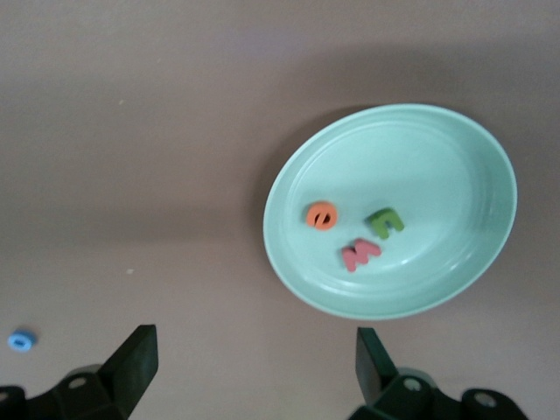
Operator: How about the blue plate near x=418, y=161, does it exceed 30 centimeters across? Answer yes or no.
Robot: No.
Operator: From the camera, how far is the blue plate near x=418, y=161, in cm? Leave out the unit.
Robot: 26
